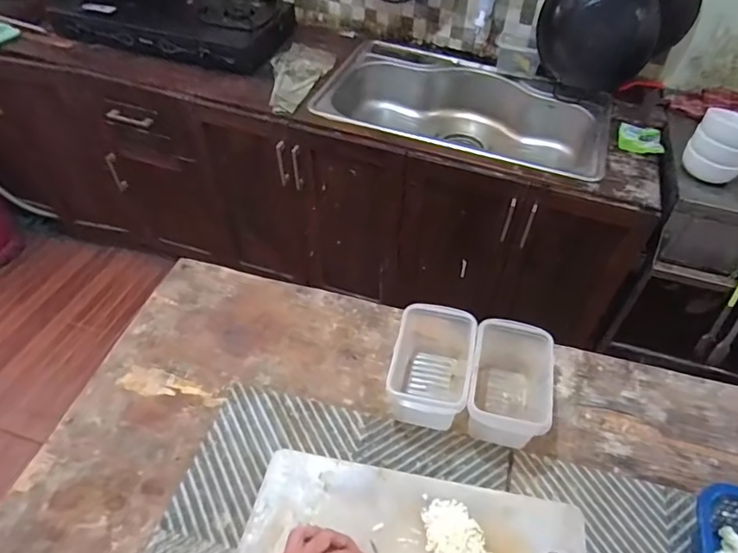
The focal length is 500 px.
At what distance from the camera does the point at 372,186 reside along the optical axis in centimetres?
146.6

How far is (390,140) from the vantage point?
4.389 feet

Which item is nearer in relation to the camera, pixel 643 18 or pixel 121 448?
pixel 121 448

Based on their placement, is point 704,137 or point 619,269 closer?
point 704,137

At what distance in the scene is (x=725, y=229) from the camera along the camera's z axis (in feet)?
3.729

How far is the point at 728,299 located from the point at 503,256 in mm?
579

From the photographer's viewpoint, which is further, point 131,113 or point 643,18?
point 131,113

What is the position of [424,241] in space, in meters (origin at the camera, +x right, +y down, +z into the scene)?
(0.172, -0.106, 1.503)

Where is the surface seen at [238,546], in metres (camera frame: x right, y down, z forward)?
(-0.148, 0.311, 0.590)

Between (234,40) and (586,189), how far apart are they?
1109 millimetres

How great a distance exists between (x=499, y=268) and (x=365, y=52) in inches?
33.04

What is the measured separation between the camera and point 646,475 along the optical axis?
63.1 cm

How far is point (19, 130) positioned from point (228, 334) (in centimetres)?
150.0

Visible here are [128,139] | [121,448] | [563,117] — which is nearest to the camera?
[121,448]

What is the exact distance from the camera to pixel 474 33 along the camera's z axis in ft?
5.250

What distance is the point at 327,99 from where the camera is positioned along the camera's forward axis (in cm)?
148.5

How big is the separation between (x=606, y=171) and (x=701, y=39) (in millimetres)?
546

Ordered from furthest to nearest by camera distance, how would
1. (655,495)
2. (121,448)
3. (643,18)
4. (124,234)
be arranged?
(124,234) → (643,18) → (121,448) → (655,495)

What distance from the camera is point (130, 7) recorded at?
1607 mm

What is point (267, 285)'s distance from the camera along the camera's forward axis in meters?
0.854

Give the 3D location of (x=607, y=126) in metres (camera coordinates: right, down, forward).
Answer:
(0.697, -0.440, 1.394)

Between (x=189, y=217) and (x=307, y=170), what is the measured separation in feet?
2.013

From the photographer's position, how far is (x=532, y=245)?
133.5 centimetres
